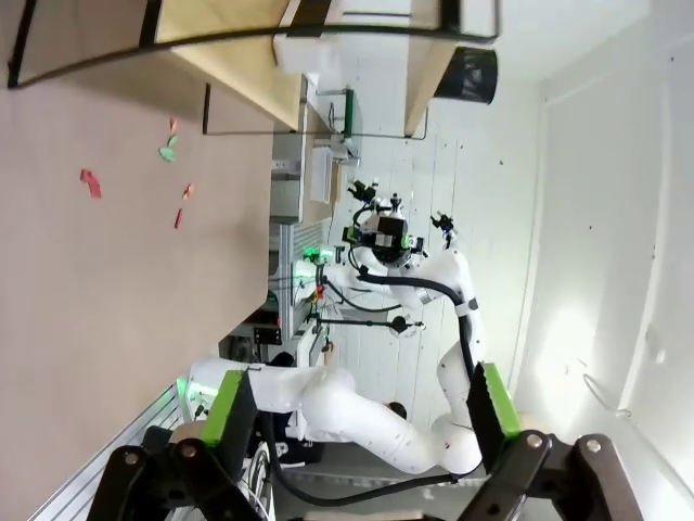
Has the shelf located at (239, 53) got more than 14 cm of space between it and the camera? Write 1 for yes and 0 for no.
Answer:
1
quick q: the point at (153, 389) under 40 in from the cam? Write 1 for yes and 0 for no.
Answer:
1
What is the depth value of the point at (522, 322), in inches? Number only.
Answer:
148.3
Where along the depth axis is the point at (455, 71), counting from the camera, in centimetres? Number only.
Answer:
45.1
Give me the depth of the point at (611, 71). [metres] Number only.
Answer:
2.046
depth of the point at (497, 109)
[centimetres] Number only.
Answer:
341.9
